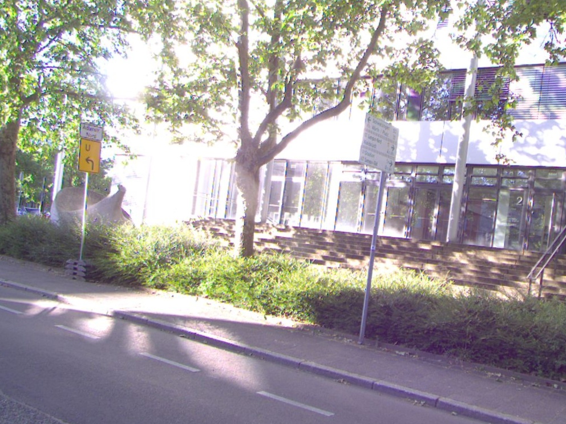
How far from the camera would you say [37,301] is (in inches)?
430

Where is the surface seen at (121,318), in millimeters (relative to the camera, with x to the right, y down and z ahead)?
(-2709, 1778, 10009)

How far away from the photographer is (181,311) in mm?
10557

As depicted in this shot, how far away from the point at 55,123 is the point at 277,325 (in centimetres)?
1591

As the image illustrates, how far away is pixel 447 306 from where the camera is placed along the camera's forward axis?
928 cm

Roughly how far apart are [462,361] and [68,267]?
1067 cm

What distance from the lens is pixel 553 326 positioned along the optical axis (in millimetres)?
7455

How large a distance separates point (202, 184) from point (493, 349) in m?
25.7

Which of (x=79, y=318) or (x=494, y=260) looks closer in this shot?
(x=79, y=318)

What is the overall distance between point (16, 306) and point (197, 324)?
2959 mm

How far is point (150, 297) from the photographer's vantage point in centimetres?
1207

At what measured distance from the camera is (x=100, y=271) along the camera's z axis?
1361cm

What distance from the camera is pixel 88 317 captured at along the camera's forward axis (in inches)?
379

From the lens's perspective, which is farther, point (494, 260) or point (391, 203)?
point (391, 203)

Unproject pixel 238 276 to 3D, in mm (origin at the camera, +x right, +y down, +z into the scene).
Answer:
(-852, 1243, 11354)

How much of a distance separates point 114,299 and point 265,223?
1194cm

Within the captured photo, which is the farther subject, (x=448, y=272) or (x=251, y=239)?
(x=448, y=272)

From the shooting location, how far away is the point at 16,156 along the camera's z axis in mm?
18759

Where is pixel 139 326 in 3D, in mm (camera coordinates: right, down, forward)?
(-2299, 1813, 9507)

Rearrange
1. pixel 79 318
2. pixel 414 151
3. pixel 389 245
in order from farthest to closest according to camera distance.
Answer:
pixel 414 151, pixel 389 245, pixel 79 318

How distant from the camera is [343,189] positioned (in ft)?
85.9

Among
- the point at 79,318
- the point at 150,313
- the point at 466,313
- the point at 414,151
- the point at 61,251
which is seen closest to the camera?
the point at 466,313

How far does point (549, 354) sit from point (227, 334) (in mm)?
4862
